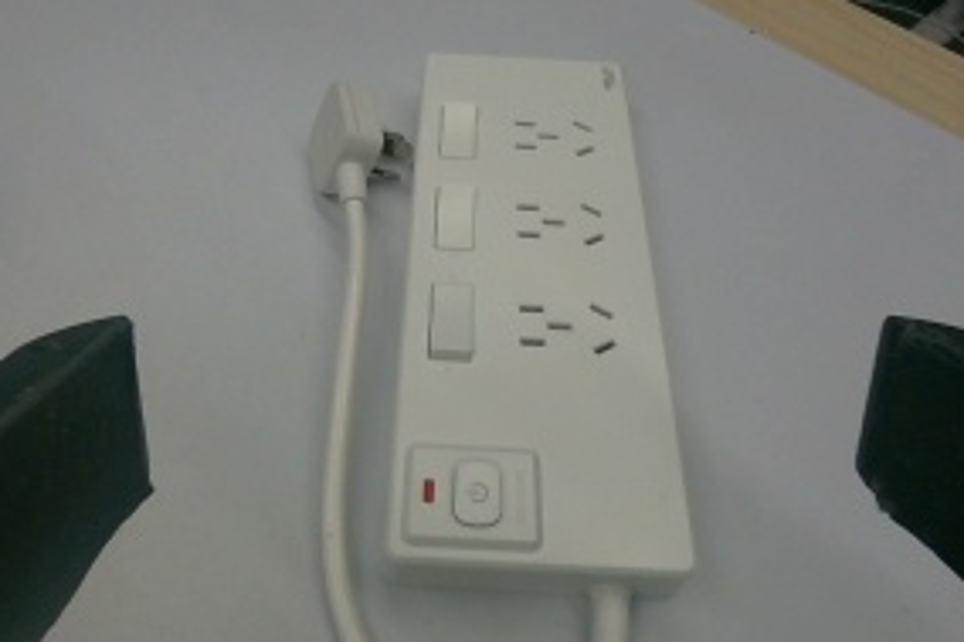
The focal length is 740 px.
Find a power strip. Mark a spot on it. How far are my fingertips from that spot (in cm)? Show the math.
Where the fingertips would meet: pixel (488, 337), depth: about 11.2 cm
Power strip: pixel (538, 490), depth: about 20.8 cm
Ahead = object depth - fingertip depth = 20.8 - 11.2 = 9.6 cm
Right of the fingertips: about 2.2 cm
Down from the fingertips: about 4.9 cm
Total distance = sqrt(ahead^2 + right^2 + down^2) = sqrt(9.6^2 + 2.2^2 + 4.9^2) = 11.0 cm
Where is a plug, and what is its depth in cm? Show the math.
Location: (347, 137)
Edges: (335, 82), (364, 173)
Size in the image = sqrt((364 - 335)^2 + (173 - 82)^2) = 96 px
Actual size: about 3.8 cm
Depth = focal length * actual size / size in the image = 740 * 3.8 / 96 = 29.3 cm
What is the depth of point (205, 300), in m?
0.272
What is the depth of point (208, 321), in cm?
26.7
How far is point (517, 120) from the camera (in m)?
0.296
